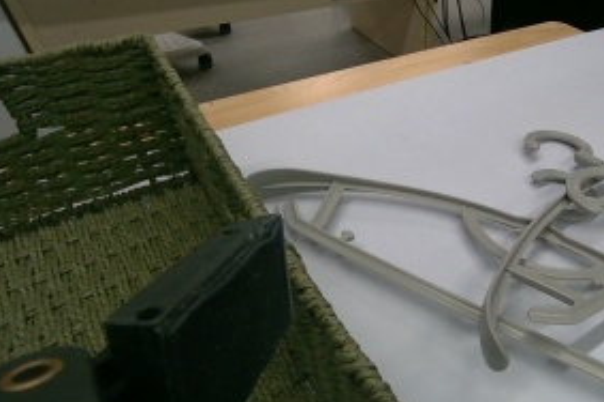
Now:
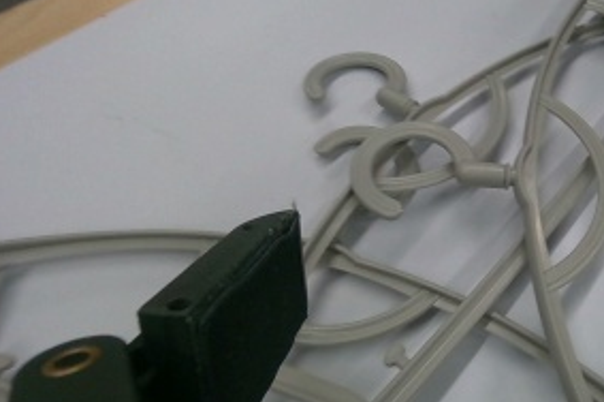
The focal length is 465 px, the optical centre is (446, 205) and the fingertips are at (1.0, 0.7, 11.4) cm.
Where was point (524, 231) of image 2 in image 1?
out of view
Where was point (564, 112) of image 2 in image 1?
out of view
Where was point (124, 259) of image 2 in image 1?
[411, 209]
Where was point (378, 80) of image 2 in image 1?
[571, 150]
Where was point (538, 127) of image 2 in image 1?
out of view
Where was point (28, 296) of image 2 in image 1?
[352, 212]
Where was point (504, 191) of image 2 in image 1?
out of view
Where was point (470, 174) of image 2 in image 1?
out of view
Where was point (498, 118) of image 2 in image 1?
out of view
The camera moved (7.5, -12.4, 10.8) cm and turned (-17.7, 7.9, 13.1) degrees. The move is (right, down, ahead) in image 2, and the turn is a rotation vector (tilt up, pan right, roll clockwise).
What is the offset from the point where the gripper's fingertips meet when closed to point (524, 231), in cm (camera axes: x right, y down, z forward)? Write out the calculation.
Match in image 1: out of view, so can't triangulate
Estimated depth ≈ 23.7 cm
Right of the camera = (x − centre x) × depth ÷ focal length = (524 − 446) × 23.7 ÷ 465 = 4.0 cm
Down from the camera = (y − centre y) × depth ÷ focal length = (231 − 205) × 23.7 ÷ 465 = 1.3 cm
From the fingertips = (right, down, depth) − fingertips = (4.0, 1.3, 23.7) − (1.0, 0.7, 11.4) = (3.0, 0.6, 12.3) cm
Between the fingers? no
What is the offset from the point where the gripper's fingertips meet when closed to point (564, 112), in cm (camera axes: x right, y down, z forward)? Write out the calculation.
Match in image 1: out of view, so can't triangulate
Estimated depth ≈ 28.0 cm
Right of the camera = (x − centre x) × depth ÷ focal length = (564 − 446) × 28.0 ÷ 465 = 7.1 cm
Down from the camera = (y − centre y) × depth ÷ focal length = (112 − 205) × 28.0 ÷ 465 = -5.6 cm
From the fingertips = (right, down, depth) − fingertips = (7.1, -5.6, 28.0) − (1.0, 0.7, 11.4) = (6.1, -6.3, 16.6) cm
Between the fingers? no
